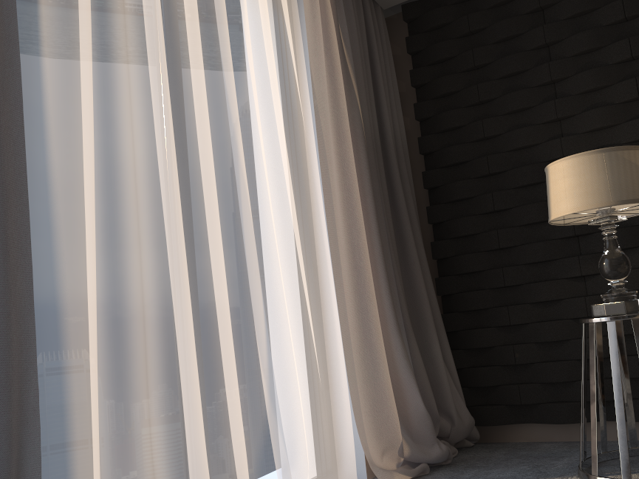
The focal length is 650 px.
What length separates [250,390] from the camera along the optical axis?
2.16 m

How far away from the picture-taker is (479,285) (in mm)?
3366

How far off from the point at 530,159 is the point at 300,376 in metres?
1.66

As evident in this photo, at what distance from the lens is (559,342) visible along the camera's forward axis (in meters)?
3.09

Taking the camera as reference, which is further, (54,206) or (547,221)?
(547,221)

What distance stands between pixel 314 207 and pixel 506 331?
1283 mm

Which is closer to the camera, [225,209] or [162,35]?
[162,35]

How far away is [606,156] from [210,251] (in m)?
1.48

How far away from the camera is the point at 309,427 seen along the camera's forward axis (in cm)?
248

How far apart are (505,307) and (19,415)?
244cm

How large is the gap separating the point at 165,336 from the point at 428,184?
2.07 m

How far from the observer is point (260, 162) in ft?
7.82

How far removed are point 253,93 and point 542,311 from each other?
1.78 meters

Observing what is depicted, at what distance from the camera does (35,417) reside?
1.37 metres

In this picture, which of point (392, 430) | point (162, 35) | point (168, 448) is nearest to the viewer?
point (168, 448)

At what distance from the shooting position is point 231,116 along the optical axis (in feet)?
7.34

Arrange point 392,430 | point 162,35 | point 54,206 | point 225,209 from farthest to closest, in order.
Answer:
point 392,430, point 225,209, point 162,35, point 54,206

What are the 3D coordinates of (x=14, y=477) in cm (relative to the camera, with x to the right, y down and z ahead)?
(-55, 44, 128)

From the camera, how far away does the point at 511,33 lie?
3292 millimetres

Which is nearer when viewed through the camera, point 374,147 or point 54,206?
point 54,206

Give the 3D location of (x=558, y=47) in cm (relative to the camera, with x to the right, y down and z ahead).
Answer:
(121, -98, 317)

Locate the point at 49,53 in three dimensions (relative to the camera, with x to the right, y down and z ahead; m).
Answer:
(-0.64, -0.45, 1.68)

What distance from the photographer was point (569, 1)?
3.11m
